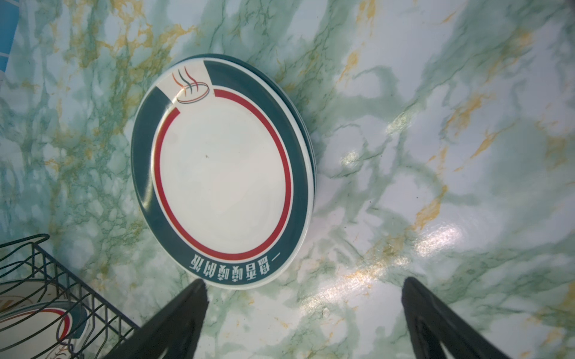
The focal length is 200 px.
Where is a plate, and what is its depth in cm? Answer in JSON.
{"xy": [222, 163], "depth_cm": 18.3}
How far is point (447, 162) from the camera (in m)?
0.139
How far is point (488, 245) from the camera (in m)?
0.141
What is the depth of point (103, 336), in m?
0.333
